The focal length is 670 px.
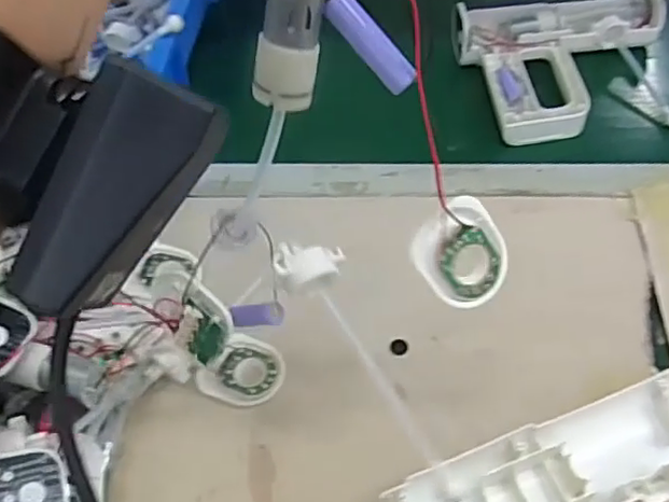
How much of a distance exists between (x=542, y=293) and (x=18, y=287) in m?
0.377

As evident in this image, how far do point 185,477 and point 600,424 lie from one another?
26.4 centimetres

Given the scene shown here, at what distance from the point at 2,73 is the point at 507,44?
62.5 cm

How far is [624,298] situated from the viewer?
47.5 cm

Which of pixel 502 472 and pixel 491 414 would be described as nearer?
pixel 502 472

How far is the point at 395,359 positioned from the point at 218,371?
0.125 meters

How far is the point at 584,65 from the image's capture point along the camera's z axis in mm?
715

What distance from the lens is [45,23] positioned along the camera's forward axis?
17.4cm

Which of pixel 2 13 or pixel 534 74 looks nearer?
pixel 2 13

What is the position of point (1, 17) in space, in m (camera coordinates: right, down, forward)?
(-0.077, -0.054, 0.162)

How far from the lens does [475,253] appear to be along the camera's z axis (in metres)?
0.357

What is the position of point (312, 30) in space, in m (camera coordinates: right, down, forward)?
(-0.009, -0.095, 0.291)

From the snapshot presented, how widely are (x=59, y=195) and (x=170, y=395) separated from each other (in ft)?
1.012

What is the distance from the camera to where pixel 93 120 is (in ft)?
0.572

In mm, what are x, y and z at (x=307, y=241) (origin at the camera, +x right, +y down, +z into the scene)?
(-19, -7, 495)

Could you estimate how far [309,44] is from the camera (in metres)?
0.295

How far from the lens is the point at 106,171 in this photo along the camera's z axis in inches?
6.91

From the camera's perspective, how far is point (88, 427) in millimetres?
423

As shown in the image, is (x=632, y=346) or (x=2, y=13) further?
(x=632, y=346)

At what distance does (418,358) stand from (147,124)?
1.120 ft

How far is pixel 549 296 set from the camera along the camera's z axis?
18.66 inches

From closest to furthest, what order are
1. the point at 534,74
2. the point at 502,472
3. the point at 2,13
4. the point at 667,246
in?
the point at 2,13 < the point at 502,472 < the point at 667,246 < the point at 534,74

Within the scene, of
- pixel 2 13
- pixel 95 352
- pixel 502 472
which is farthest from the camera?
pixel 95 352
